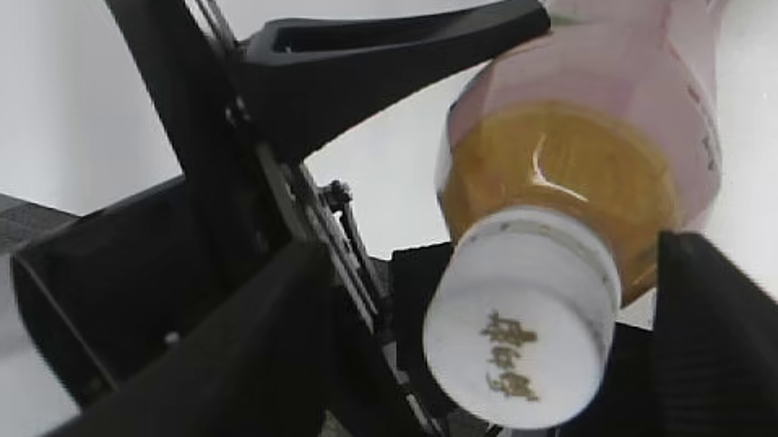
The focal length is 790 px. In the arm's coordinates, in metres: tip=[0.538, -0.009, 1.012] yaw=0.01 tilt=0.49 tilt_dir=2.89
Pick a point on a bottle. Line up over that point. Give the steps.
Bottle: pixel (580, 145)
Where the gripper would land: (525, 264)
Offset right in the image ~ -0.004 m
Offset up in the image ~ 0.009 m
Image right, in the arm's axes = (cos(yaw), sin(yaw)) = (cos(0.01), sin(0.01)) = (1.000, 0.010)
Image up, in the arm's axes = (-sin(yaw), cos(yaw)) = (-0.010, 1.000)
Move = offset right * image right + offset up * image up = -0.004 * (1.000, 0.010) + 0.009 * (-0.010, 1.000) = (-0.004, 0.009) m
Goal = tip + move = (0.538, -0.009) + (-0.004, 0.009) = (0.534, 0.000) m
Length of the move = sqrt((-0.004)**2 + 0.009**2) = 0.010 m
Lined up already (within 0.02 m)? 0.010 < 0.02, so yes
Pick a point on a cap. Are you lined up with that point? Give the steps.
Cap: pixel (518, 327)
Where the gripper would land: (525, 264)
Offset right in the image ~ 0.001 m
Offset up in the image ~ -0.008 m
Image right, in the arm's axes = (cos(yaw), sin(yaw)) = (cos(0.01), sin(0.01)) = (1.000, 0.010)
Image up, in the arm's axes = (-sin(yaw), cos(yaw)) = (-0.010, 1.000)
Move = offset right * image right + offset up * image up = 0.001 * (1.000, 0.010) + (-0.008) * (-0.010, 1.000) = (0.001, -0.008) m
Goal = tip + move = (0.538, -0.009) + (0.001, -0.008) = (0.539, -0.017) m
Length of the move = sqrt(0.001**2 + (-0.008)**2) = 0.008 m
Lined up (within 0.02 m)? 0.008 < 0.02, so yes
